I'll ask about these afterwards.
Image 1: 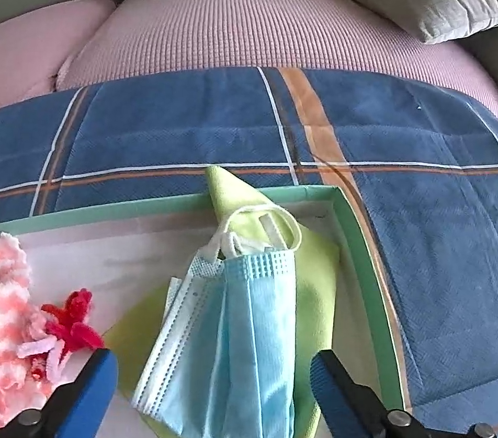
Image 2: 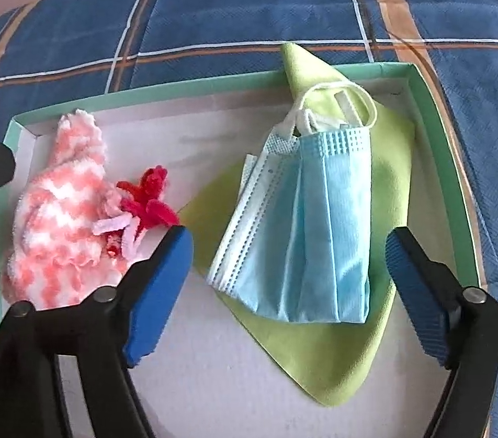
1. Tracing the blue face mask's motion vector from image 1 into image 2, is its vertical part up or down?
up
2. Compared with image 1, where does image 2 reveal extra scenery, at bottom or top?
bottom
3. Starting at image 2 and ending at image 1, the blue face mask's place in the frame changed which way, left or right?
left
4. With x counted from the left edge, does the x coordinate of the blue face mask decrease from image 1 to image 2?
no
